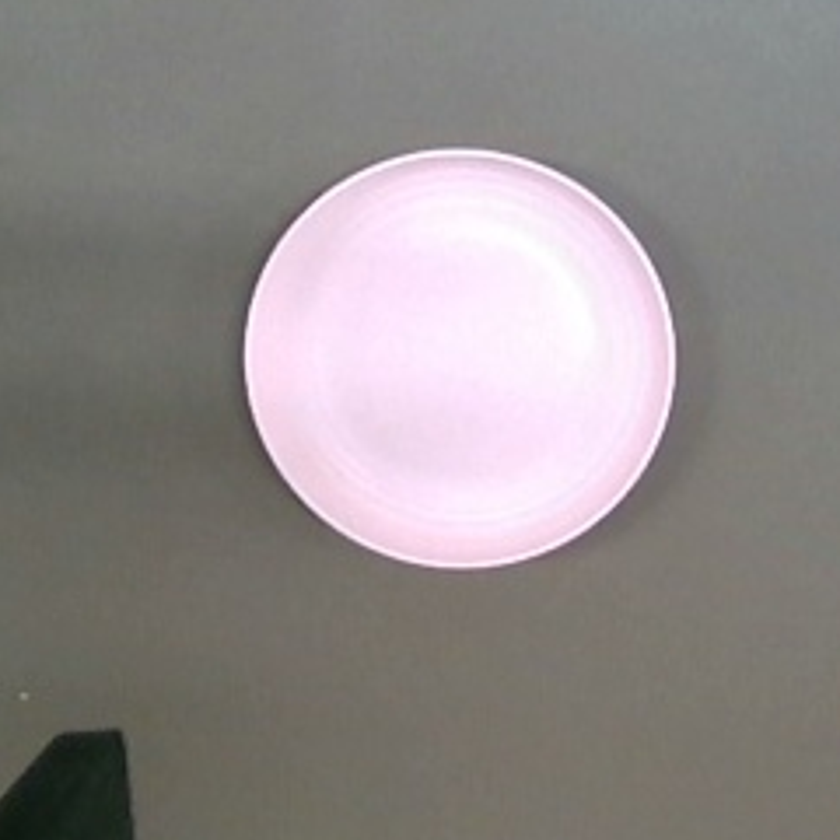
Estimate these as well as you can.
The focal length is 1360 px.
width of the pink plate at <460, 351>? Approx. 20.0 cm.
